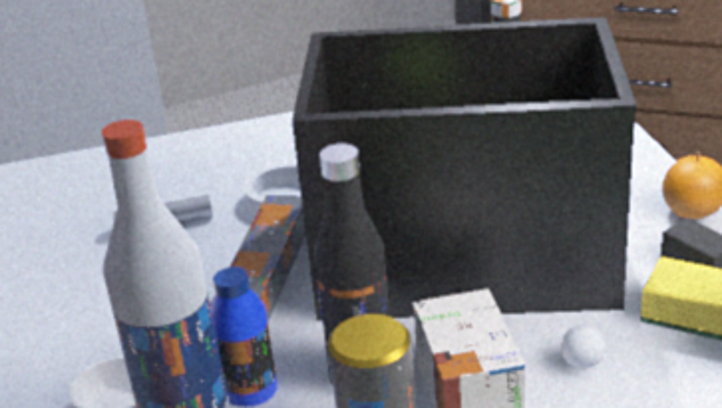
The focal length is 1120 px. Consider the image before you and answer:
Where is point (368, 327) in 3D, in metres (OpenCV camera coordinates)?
(0.006, 0.098, 0.884)

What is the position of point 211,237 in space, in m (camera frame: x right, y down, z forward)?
(-0.166, 0.038, 1.250)

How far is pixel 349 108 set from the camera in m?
1.188

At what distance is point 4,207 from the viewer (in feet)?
4.414

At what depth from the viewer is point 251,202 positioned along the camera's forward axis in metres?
1.276

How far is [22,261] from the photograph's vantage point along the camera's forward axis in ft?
4.065

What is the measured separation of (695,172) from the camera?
1.168m

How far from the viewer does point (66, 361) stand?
3.537ft

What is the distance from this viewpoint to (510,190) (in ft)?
3.321

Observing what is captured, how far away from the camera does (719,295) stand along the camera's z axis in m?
1.018

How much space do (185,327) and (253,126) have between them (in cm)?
64.0

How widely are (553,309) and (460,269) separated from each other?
0.102 m

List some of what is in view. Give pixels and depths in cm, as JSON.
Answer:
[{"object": "block", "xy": [699, 245], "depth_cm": 109.2}, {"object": "bottle", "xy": [162, 305], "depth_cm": 85.2}, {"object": "box", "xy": [470, 365], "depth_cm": 91.5}, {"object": "ball", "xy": [583, 347], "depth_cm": 98.2}]
